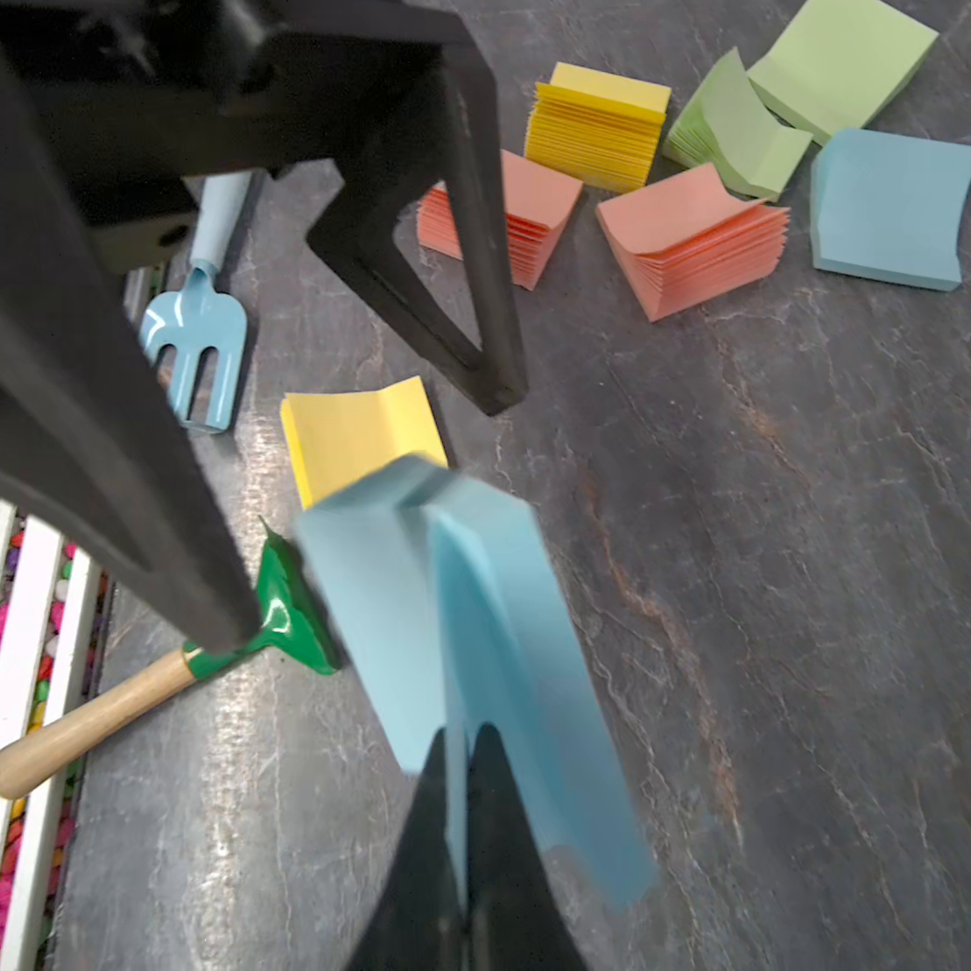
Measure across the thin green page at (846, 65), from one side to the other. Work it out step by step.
Actual size ≈ 7.8 cm
Edge pixels: (791, 22), (890, 99)
Apparent size = √((890 - 791)² + (99 - 22)²) = 125 px
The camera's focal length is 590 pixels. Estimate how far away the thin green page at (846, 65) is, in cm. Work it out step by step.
Distance from the camera = focal length × actual size / apparent size = 590 × 7.8 / 125 = 36.8 cm
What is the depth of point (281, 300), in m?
0.353
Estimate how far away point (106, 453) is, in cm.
7.8
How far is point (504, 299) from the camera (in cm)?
13.9
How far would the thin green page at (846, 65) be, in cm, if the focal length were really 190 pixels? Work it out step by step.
Distance from the camera = focal length × actual size / apparent size = 190 × 7.8 / 125 = 11.9 cm
